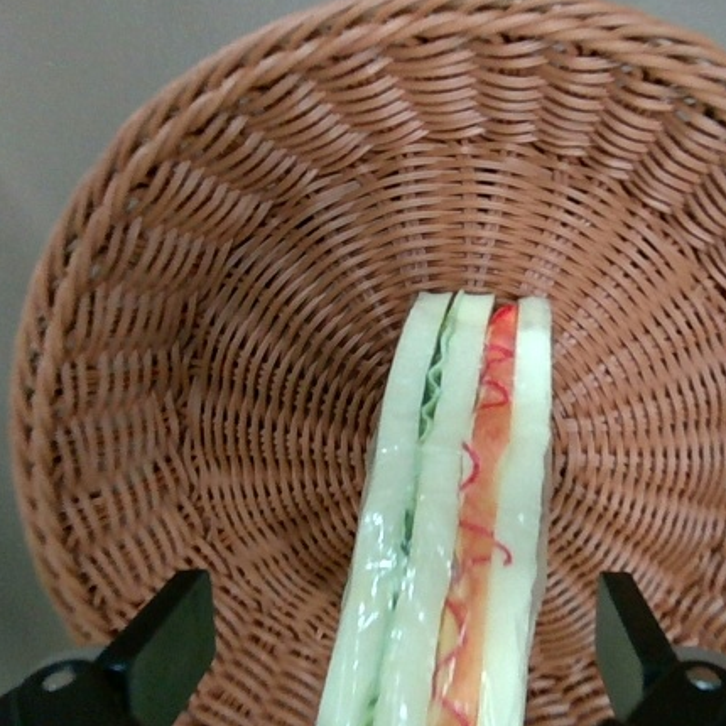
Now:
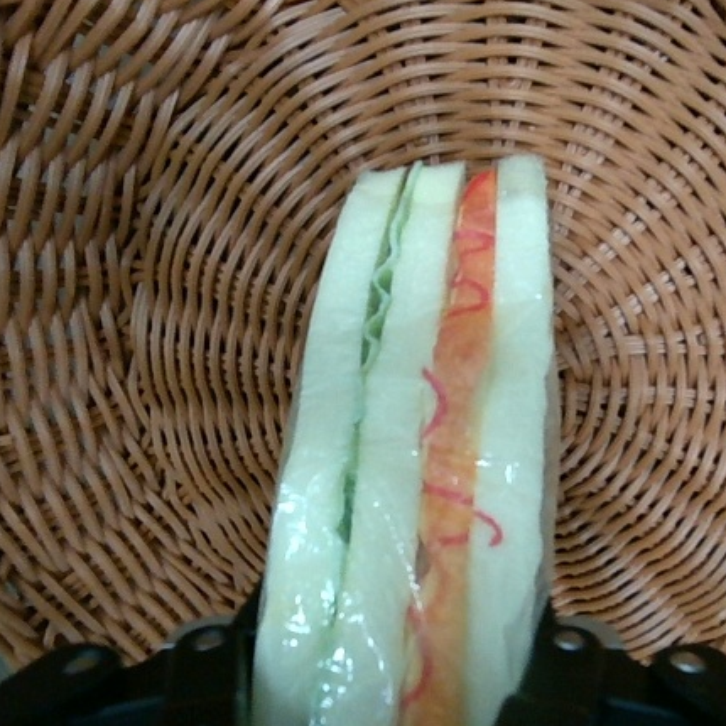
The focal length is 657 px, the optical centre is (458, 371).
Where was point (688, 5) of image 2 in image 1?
[604, 187]
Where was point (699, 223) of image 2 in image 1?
[615, 339]
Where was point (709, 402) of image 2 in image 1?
[625, 465]
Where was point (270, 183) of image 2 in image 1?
[302, 305]
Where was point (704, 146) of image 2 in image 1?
[617, 285]
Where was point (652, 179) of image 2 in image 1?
[581, 308]
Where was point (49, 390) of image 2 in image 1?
[128, 460]
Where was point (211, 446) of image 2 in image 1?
[249, 500]
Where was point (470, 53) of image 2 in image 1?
[451, 218]
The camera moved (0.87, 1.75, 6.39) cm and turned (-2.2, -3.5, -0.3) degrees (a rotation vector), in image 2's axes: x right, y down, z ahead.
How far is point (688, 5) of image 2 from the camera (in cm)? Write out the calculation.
In image 1: (604, 187)
Lens distortion: small
Corrected for the turn = (604, 187) rotated by (2.2, 3.5, 0.3) degrees = (650, 157)
Disparity in y = 157 - 5 = 152 px
Pixels from centre = 157 - 371 = -214 px
Depth = (focal length * move down - pixels from centre * move ahead) / disparity = (657 * 1.75 - (-214) * 6.39) / 152 = (1149.75 - (-1367.46)) / 152 = 2517.21 / 152 = 16.6 cm
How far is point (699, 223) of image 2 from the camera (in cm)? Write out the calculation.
In image 1: (615, 339)
Lens distortion: small
Corrected for the turn = (615, 339) rotated by (2.2, 3.5, 0.3) degrees = (659, 314)
Disparity in y = 314 - 223 = 91 px
Pixels from centre = 314 - 371 = -57 px
Depth = (focal length * move down - pixels from centre * move ahead) / disparity = (657 * 1.75 - (-57) * 6.39) / 91 = (1149.75 - (-364.23)) / 91 = 1513.98 / 91 = 16.6 cm
